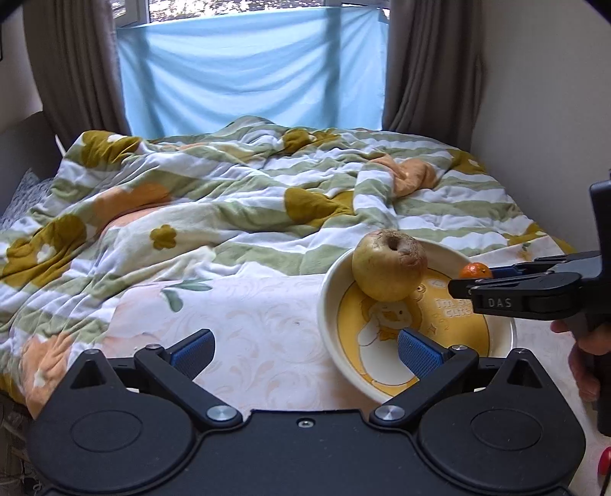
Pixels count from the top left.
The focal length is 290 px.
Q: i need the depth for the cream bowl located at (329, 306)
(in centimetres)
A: 25.2
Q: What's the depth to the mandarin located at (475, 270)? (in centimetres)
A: 22.5
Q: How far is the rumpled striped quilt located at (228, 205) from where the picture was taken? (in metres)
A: 0.652
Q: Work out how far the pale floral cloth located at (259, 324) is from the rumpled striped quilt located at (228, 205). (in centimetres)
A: 45.4
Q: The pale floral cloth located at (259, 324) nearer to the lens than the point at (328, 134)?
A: Yes
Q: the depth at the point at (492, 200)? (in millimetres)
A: 731
